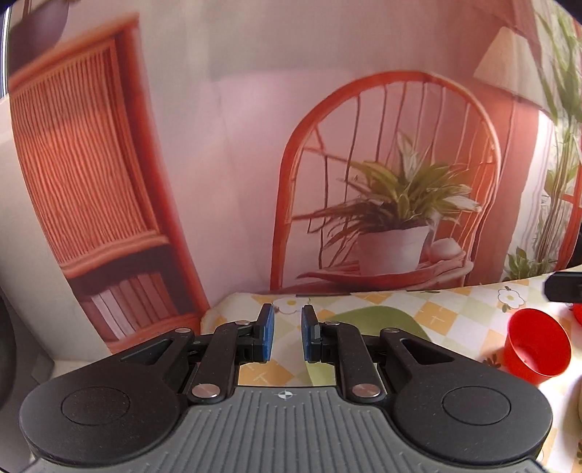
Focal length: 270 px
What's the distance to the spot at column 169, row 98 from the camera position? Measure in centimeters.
24.7 cm
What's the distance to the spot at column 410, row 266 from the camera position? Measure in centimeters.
45.9 cm
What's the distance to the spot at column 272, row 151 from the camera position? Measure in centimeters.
30.9 cm
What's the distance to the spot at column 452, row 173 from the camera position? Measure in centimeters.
36.8 cm
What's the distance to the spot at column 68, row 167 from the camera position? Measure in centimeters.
25.4 cm
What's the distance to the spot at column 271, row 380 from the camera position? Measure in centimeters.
28.5 cm
